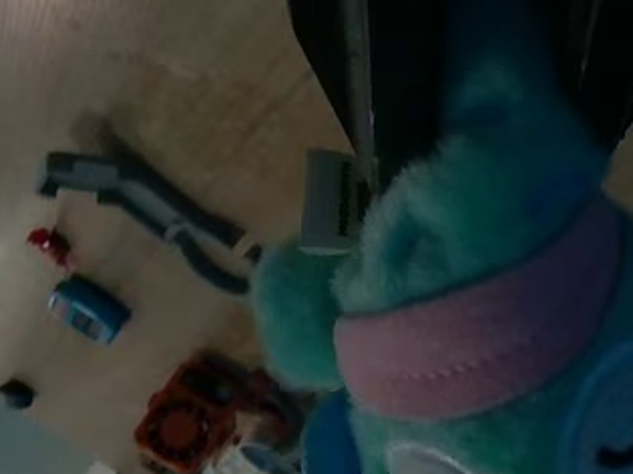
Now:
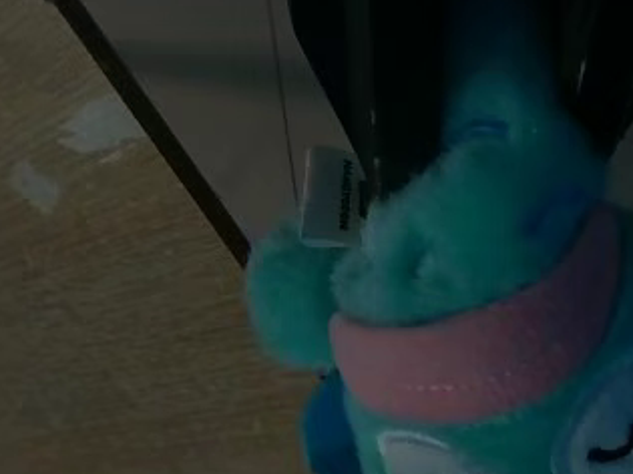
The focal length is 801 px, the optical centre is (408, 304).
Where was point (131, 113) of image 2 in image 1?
out of view
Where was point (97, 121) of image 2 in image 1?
hidden
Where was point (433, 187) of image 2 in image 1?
moved
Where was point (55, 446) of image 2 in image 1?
hidden
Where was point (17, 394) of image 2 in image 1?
hidden
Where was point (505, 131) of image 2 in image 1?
moved
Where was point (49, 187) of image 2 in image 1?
hidden
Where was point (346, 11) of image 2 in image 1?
on the gripper
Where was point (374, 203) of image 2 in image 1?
on the gripper
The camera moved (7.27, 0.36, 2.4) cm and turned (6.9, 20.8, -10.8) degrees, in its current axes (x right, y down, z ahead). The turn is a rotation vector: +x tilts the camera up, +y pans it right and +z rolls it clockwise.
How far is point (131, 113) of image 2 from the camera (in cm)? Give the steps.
Match in image 1: out of view, so can't triangulate
Estimated depth ≈ 23.1 cm
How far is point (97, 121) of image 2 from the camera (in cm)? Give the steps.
Match in image 1: hidden, so can't triangulate
Estimated depth ≈ 23.8 cm
